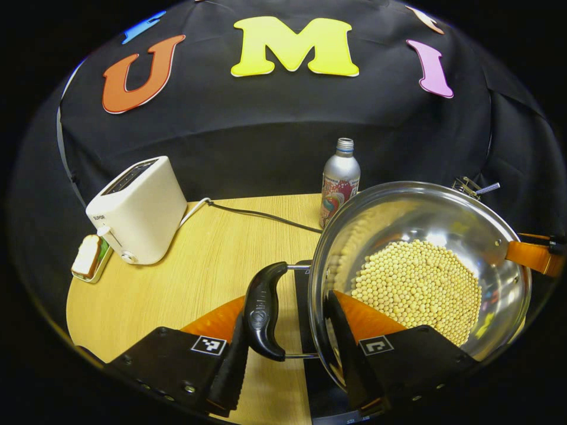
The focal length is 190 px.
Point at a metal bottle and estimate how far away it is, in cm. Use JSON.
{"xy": [339, 180], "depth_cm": 26.4}
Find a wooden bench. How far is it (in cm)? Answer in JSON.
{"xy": [205, 265], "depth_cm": 27.7}
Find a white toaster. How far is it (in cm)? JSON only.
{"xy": [137, 209], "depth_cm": 22.7}
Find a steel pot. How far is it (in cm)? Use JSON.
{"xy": [423, 236], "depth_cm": 20.4}
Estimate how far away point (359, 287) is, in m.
0.170
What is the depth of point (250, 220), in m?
0.368
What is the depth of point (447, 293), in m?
0.148
